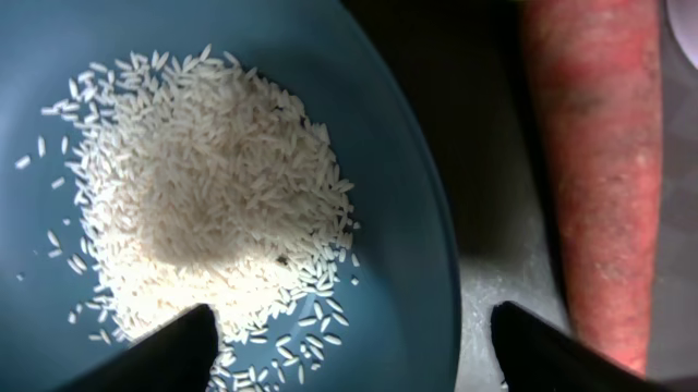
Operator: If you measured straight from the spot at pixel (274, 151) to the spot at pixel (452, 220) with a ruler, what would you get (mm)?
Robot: Close to 63 millimeters.
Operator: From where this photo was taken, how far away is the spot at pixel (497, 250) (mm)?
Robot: The depth is 118 millimeters.
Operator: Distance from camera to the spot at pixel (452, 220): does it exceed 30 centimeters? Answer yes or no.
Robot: no
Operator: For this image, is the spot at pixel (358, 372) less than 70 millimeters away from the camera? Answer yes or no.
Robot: no
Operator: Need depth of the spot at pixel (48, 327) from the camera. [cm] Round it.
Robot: Looks like 15 centimeters.
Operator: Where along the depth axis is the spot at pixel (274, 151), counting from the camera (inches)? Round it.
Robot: That's 5 inches.
